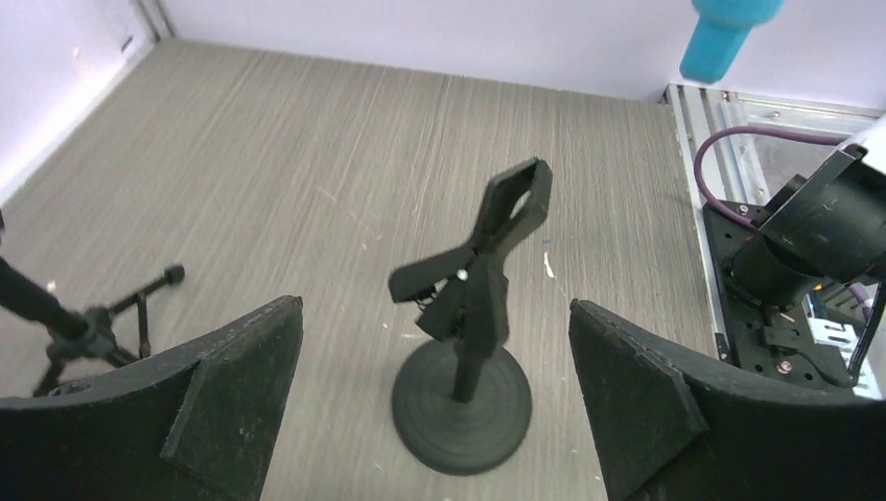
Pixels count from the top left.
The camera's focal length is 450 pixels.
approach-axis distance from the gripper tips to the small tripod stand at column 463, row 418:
0.040 metres
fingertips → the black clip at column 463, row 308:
0.023 metres
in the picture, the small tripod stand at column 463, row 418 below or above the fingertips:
below
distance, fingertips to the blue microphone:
0.150 metres
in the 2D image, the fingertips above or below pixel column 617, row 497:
above
